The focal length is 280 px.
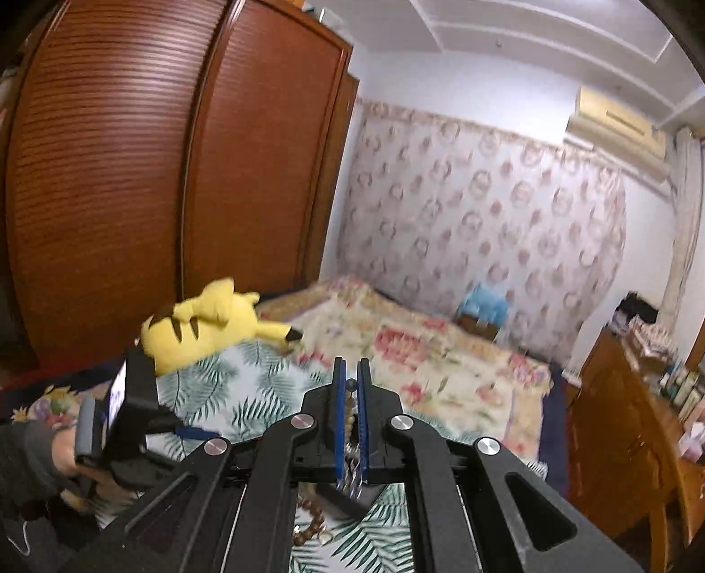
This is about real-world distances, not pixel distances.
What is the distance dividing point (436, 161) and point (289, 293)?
4.901 feet

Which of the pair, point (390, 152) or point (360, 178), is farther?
point (360, 178)

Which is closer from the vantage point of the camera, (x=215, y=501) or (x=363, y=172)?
(x=215, y=501)

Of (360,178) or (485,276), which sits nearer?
(485,276)

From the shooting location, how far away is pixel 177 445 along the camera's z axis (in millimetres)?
310

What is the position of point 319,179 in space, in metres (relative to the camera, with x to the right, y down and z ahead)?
(-0.173, -0.571, 1.400)

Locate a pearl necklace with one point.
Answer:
(351, 386)

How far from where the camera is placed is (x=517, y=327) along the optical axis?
6.011 ft

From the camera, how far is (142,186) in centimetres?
69.0

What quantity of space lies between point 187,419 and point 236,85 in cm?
107.0

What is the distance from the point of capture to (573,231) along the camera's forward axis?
58.11 inches

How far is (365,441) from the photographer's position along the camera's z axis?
0.245ft

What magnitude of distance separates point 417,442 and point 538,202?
2.115 metres

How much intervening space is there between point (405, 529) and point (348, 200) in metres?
2.395

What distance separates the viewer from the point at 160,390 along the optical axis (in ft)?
1.294

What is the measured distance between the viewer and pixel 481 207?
6.017ft

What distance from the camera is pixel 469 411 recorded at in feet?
2.910

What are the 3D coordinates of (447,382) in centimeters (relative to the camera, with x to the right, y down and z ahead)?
(38.8, 38.8, 103.8)
